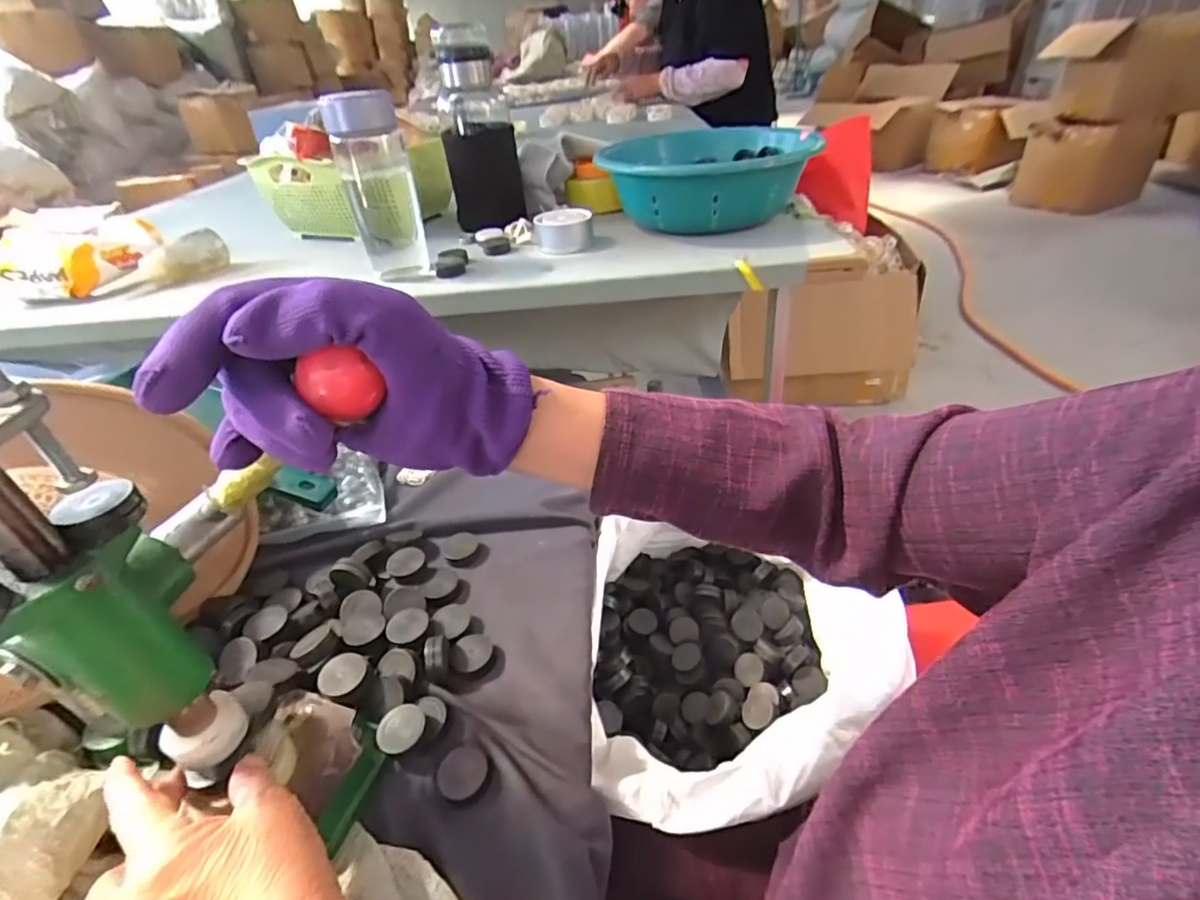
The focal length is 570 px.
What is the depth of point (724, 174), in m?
0.652
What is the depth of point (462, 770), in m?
0.371
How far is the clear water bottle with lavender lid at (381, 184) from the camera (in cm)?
60.5
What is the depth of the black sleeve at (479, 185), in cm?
76.5
